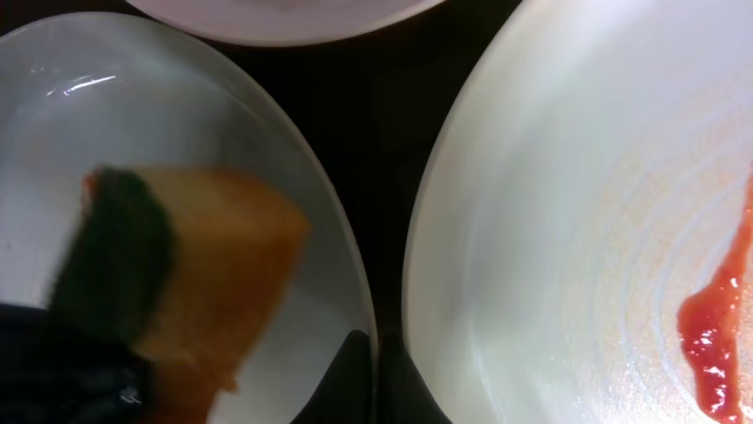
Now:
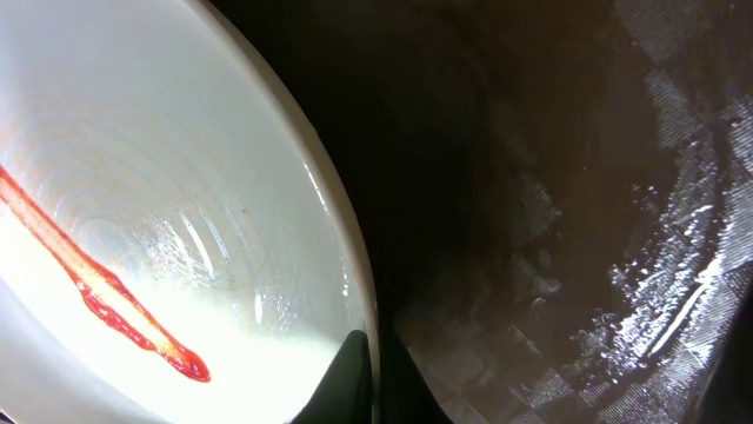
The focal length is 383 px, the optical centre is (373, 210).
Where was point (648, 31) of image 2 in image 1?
out of view
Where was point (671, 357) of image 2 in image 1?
out of view
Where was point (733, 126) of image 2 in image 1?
out of view
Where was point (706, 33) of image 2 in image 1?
out of view
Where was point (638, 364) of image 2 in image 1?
out of view
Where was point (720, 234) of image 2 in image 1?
out of view
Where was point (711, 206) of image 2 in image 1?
out of view
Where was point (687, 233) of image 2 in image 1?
out of view
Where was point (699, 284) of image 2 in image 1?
out of view
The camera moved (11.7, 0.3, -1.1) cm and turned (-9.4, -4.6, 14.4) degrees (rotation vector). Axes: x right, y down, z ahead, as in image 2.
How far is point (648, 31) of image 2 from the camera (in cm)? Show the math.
Match in image 1: out of view, so can't triangulate
Depth by eye ≈ 6.3 cm
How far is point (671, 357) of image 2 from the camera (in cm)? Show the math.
Match in image 1: out of view, so can't triangulate
Depth by eye ≈ 8.3 cm
